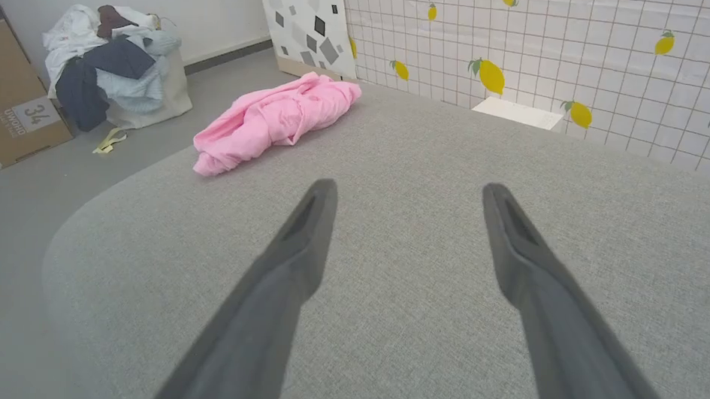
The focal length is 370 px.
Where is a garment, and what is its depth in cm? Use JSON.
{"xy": [274, 114], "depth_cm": 45.5}
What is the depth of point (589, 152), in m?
0.43
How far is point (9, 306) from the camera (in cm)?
77.7
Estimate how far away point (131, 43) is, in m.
1.21
